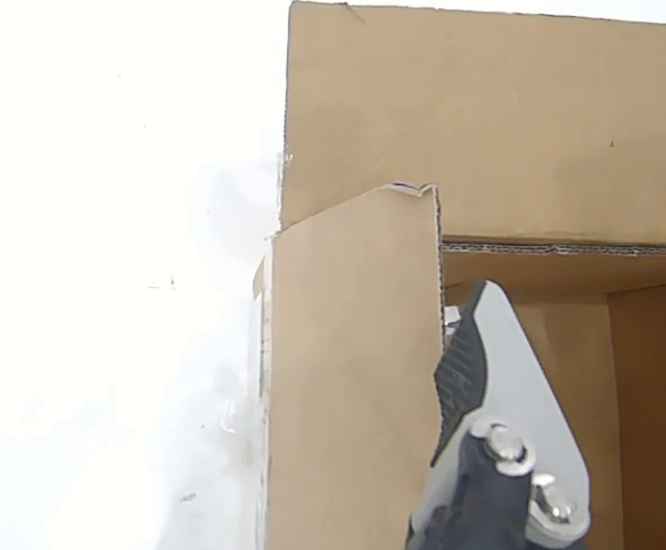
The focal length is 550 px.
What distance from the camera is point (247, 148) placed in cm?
46.4

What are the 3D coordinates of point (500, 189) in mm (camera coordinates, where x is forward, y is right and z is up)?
(310, 86, 45)

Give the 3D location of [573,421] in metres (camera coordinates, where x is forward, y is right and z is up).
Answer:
(0.482, 0.186, -0.116)

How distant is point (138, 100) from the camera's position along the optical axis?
17.63 inches

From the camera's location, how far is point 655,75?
335 mm

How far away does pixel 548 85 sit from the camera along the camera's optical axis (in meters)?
0.32

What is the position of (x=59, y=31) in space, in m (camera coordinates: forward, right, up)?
(0.440, -0.240, 0.221)

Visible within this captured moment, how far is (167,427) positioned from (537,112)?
32.9 cm

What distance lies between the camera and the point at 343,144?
0.954 feet

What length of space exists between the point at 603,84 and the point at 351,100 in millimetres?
139

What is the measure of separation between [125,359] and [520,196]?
0.30 m

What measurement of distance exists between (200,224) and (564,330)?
30.8 centimetres

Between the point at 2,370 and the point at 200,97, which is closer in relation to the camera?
the point at 2,370

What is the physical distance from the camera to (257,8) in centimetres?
48.4

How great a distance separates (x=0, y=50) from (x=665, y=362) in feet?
1.94

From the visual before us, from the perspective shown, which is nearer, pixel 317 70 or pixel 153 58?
pixel 317 70

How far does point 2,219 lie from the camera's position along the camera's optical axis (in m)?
0.41

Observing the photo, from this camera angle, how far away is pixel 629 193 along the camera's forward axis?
12.92 inches

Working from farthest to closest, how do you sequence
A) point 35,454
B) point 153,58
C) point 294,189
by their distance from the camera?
point 153,58, point 35,454, point 294,189

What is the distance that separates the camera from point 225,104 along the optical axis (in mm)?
465

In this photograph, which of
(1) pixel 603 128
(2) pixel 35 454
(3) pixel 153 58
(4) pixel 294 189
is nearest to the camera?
(4) pixel 294 189

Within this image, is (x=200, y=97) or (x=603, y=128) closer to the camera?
(x=603, y=128)

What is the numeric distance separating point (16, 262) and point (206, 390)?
190 millimetres
